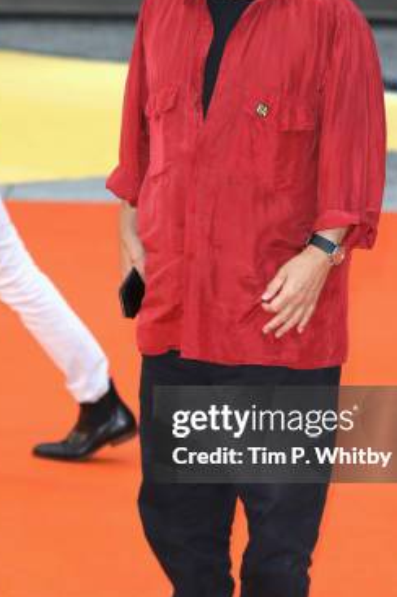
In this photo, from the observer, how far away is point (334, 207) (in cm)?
665

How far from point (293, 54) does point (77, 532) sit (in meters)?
2.61

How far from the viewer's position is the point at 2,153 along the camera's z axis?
1954cm

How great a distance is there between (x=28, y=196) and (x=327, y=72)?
10587 millimetres

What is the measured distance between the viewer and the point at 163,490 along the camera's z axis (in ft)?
23.2

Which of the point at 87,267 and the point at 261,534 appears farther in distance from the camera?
the point at 87,267

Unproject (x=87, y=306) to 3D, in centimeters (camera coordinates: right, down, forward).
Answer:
(-43, 3, 1314)

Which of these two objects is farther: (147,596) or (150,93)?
(147,596)

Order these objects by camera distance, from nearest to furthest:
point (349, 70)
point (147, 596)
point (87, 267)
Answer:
1. point (349, 70)
2. point (147, 596)
3. point (87, 267)

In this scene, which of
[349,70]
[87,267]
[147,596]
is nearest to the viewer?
[349,70]

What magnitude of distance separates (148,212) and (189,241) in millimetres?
176

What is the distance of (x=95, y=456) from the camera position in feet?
33.2

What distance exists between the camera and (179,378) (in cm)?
690

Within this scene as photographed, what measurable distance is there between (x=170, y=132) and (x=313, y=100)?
0.31 metres

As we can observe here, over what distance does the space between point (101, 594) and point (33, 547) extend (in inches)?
24.3

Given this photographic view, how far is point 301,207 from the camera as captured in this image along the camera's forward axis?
6777mm

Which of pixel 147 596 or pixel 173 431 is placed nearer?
pixel 173 431

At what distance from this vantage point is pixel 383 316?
42.6 ft

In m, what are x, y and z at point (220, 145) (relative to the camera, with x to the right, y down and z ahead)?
(0.04, -0.30, 6.69)

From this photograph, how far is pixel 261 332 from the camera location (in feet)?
22.0

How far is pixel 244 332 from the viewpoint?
22.1 ft

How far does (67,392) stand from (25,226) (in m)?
4.52

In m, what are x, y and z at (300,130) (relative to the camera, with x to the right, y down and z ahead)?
(0.20, -0.33, 6.69)
